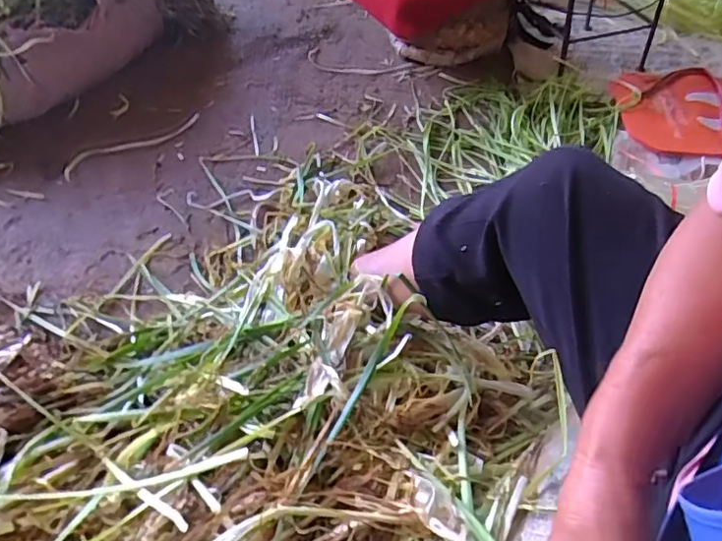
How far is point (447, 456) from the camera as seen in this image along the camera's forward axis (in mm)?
579

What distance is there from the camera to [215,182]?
1.077m

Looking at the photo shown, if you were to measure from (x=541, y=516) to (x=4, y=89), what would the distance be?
1.186 m

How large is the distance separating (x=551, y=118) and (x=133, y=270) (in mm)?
832

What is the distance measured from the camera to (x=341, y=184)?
3.330 feet

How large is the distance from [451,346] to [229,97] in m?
0.844

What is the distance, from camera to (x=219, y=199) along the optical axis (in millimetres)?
1042

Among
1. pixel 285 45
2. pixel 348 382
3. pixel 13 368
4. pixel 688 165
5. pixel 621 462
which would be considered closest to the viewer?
pixel 621 462

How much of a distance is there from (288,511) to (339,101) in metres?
0.915

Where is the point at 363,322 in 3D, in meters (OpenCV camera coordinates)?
(0.006, 0.061, 0.704)

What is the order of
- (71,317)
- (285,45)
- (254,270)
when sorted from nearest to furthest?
1. (254,270)
2. (71,317)
3. (285,45)

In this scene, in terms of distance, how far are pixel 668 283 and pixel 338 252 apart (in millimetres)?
498

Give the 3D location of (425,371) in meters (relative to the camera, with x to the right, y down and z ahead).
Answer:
(0.078, 0.115, 0.663)

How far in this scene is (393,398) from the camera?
2.083ft

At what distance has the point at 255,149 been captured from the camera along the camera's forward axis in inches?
44.36

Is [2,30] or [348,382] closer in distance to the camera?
[348,382]

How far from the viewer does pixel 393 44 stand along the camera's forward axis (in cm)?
133.2

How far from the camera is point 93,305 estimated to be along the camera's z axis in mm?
903

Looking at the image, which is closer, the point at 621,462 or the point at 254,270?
the point at 621,462

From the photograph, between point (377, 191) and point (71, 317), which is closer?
point (71, 317)

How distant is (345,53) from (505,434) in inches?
40.99

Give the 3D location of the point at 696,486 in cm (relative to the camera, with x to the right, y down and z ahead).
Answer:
(15.9, 10.1, 26.1)

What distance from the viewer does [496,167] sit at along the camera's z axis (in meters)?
1.028
